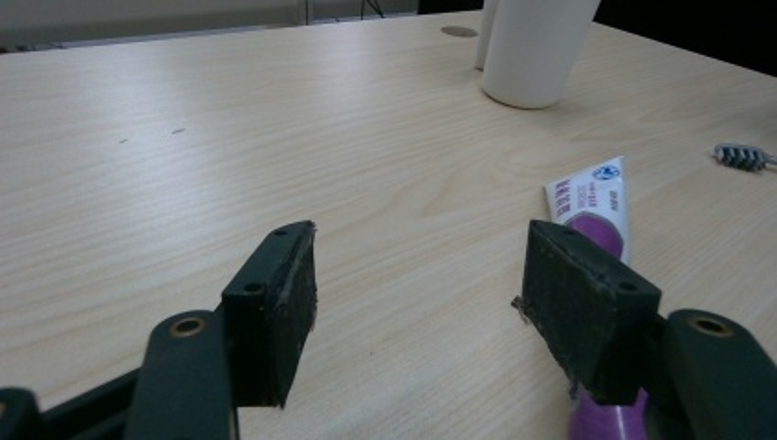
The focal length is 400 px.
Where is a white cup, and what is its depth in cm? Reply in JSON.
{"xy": [541, 26], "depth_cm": 29.2}
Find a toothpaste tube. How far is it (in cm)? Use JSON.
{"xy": [587, 197], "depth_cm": 19.8}
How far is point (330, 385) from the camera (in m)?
0.142
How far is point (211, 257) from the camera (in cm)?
18.3
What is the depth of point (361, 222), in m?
0.210
